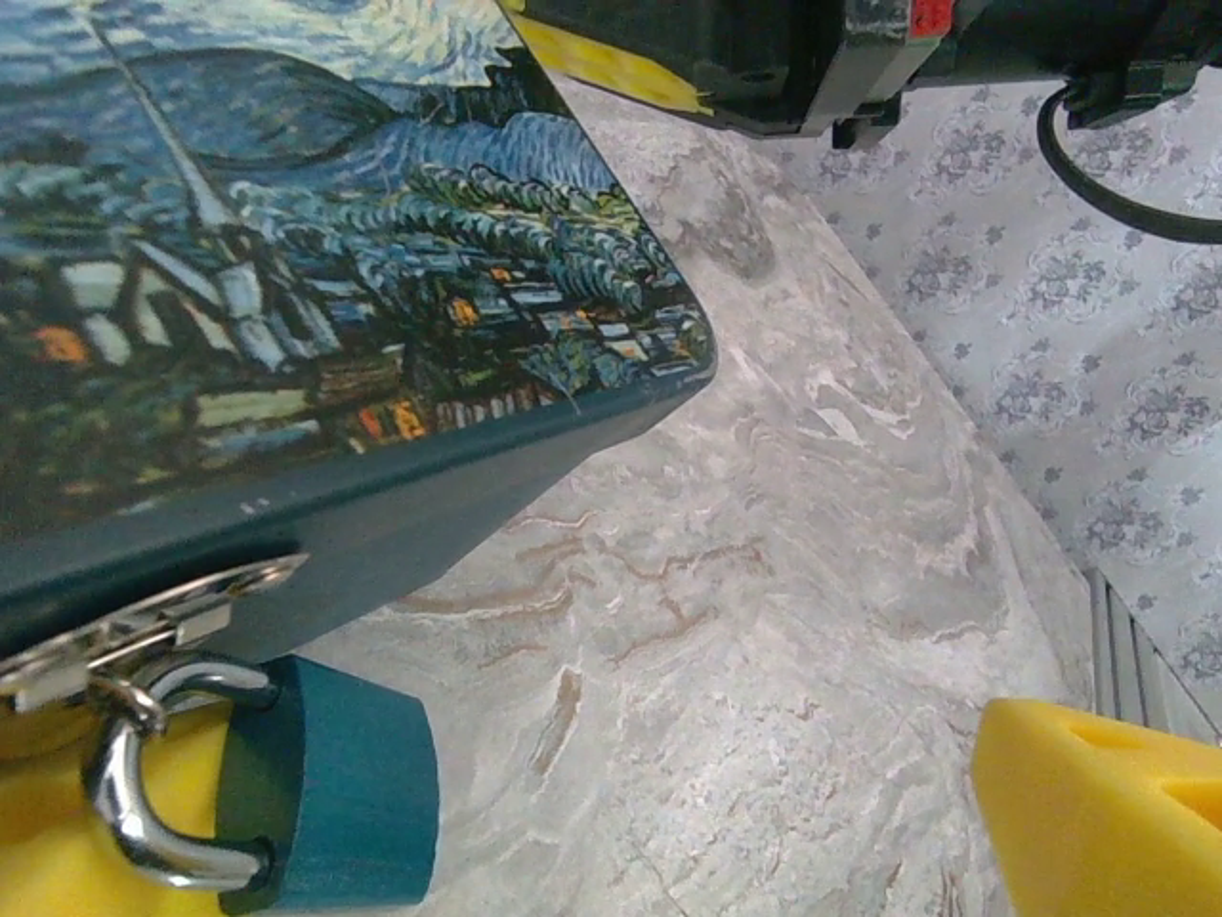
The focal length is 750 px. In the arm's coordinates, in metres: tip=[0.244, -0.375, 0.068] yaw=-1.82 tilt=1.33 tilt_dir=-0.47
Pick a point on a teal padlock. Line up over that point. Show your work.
Teal padlock: at (337, 784)
Going straight down, the gripper lands at: (419, 846)
Error right in the picture ≈ -0.031 m
Error up in the picture ≈ -0.010 m, after correcting for the viewing angle (in raw pixels, the point is above the landing spot)
Picture right, in the arm's axes = (cos(yaw), sin(yaw)) = (cos(-1.82), sin(-1.82)) = (-0.247, -0.969)
Picture up, in the arm's axes = (-sin(yaw), cos(yaw)) = (0.969, -0.247)
Move = error right × picture right + error up × picture up = -0.031 × (-0.247, -0.969) + (-0.010) × (0.969, -0.247) = (-0.002, 0.033) m
New position = tip + move = (0.244, -0.375) + (-0.002, 0.033) = (0.242, -0.342) m
Length of the move = √((-0.002)² + 0.033²) = 0.033 m
Lined up before moving (within 0.02 m)? 0.033 ≥ 0.02, so no
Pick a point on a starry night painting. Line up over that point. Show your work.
Starry night painting: at (285, 285)
Going straight down, the gripper lands at: (419, 846)
Error right in the picture ≈ -0.060 m
Error up in the picture ≈ 0.014 m
Picture right, in the arm's axes = (cos(yaw), sin(yaw)) = (cos(-1.82), sin(-1.82)) = (-0.247, -0.969)
Picture up, in the arm's axes = (-sin(yaw), cos(yaw)) = (0.969, -0.247)
Move = error right × picture right + error up × picture up = -0.060 × (-0.247, -0.969) + 0.014 × (0.969, -0.247) = (0.028, 0.055) m
New position = tip + move = (0.244, -0.375) + (0.028, 0.055) = (0.272, -0.320) m
Length of the move = √(0.028² + 0.055²) = 0.062 m
Lined up before moving (within 0.02 m)? 0.062 ≥ 0.02, so no
